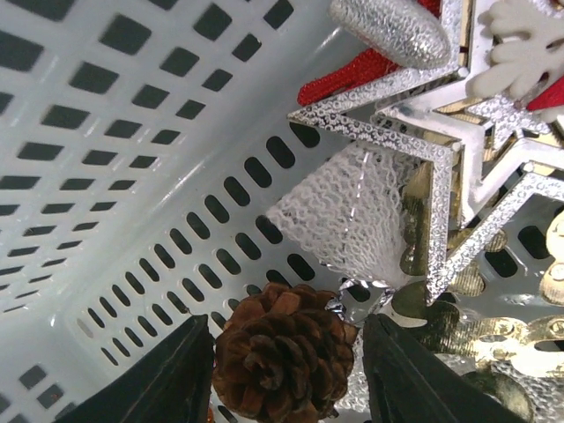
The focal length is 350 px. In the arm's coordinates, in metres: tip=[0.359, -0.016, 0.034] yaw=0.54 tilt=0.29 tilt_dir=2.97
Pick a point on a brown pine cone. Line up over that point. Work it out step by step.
Brown pine cone: at (285, 357)
Spot straight below the gripper: (288, 332)
Offset right in the picture: about 0.002 m
Offset up in the picture: about 0.001 m
Picture right, in the arm's axes = (cos(yaw), sin(yaw)) = (cos(0.54), sin(0.54)) = (0.858, 0.514)
Picture up, in the arm's axes = (-sin(yaw), cos(yaw)) = (-0.514, 0.858)
Move = offset right * picture right + offset up * picture up = 0.002 * (0.858, 0.514) + 0.001 * (-0.514, 0.858) = (0.001, 0.002) m
Target = tip + move = (0.359, -0.016) + (0.001, 0.002) = (0.360, -0.014) m
Distance to move = sqrt(0.001^2 + 0.002^2) = 0.002 m
Already lined up (within 0.02 m)? 0.002 < 0.02, so yes
